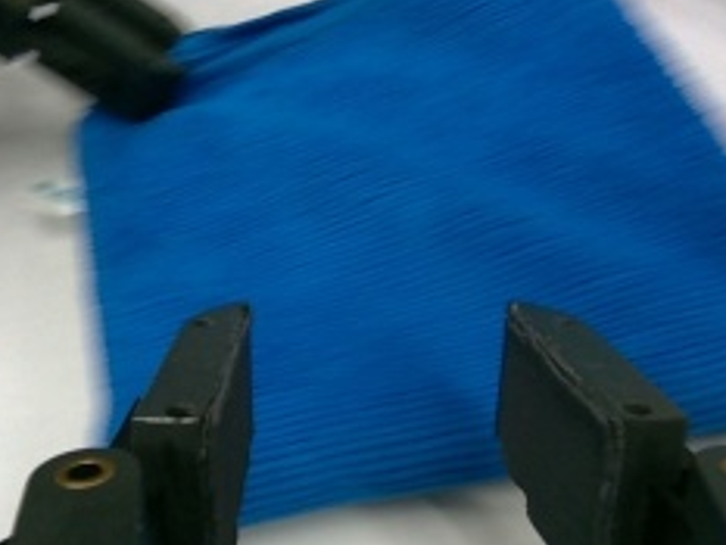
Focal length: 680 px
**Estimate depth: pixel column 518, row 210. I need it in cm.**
16.2cm.

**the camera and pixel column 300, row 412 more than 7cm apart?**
Yes.

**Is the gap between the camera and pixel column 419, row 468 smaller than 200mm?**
Yes.

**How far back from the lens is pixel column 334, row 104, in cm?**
19.4cm.

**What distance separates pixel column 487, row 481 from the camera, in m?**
0.138m.

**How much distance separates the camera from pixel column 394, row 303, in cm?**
15.5cm.

